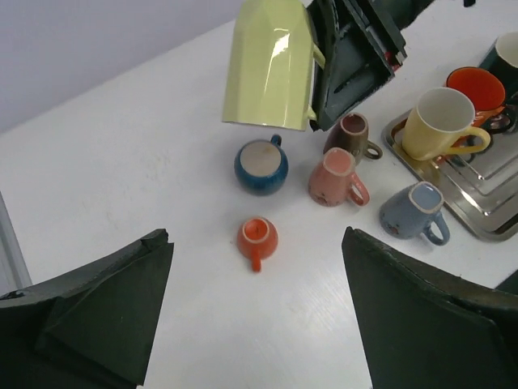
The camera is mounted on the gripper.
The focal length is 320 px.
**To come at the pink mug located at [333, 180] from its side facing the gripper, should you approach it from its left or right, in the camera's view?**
left

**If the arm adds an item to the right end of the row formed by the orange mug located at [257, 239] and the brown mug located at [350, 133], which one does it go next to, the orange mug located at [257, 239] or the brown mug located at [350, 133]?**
the brown mug

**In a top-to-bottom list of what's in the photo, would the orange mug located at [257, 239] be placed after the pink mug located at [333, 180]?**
yes

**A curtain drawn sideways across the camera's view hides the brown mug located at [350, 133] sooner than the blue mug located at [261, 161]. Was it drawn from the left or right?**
right

